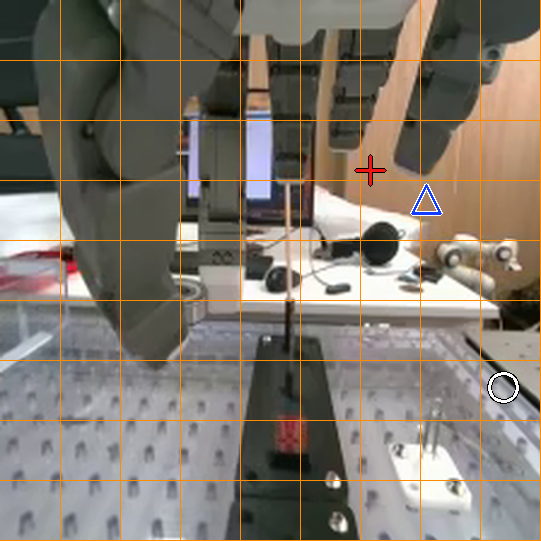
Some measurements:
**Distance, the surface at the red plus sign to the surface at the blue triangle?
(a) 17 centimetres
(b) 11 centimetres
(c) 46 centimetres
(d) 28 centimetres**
c

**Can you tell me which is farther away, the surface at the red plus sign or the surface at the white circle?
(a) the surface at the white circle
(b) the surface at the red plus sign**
b

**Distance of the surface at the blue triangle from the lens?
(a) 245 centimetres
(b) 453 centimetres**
a

